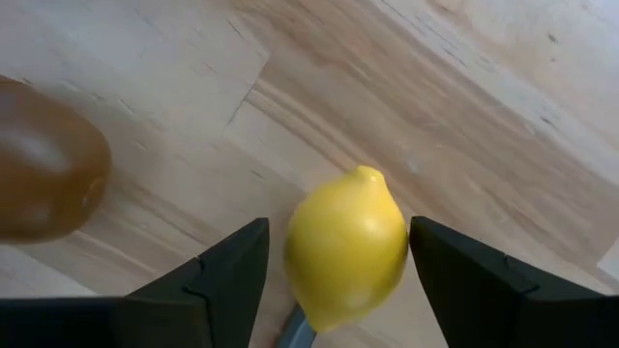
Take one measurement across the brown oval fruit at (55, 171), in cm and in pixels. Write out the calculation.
Physical size ≈ 4.4 cm
Endpoints: (55, 101), (55, 237)
Size in pixels = 237 - 101 = 136 px
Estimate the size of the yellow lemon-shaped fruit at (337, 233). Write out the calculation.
Physical size ≈ 4.1 cm
Endpoints: (316, 191), (374, 307)
Size in pixels = sqrt((374 - 316)^2 + (307 - 191)^2) = 130 px
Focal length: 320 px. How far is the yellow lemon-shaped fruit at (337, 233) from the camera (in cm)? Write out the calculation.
Distance = focal length * physical size / size in pixels = 320 * 4.1 / 130 = 10.1 cm
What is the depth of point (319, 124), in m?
0.13
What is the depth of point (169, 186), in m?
0.13
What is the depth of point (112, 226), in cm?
13.2
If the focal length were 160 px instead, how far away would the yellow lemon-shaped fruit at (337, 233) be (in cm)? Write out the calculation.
Distance = focal length * physical size / size in pixels = 160 * 4.1 / 130 = 5.0 cm
